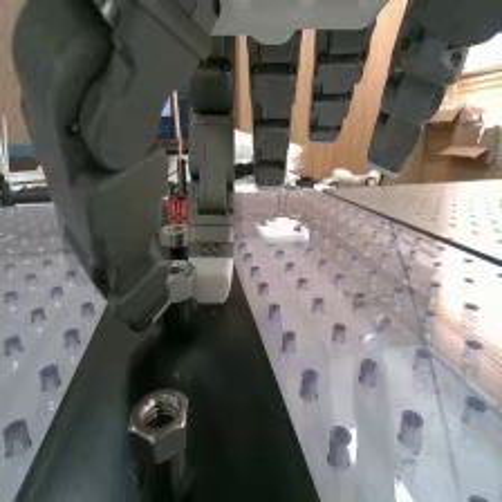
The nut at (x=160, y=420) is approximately 0.5 in in width.
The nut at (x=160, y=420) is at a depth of 2.9 in.
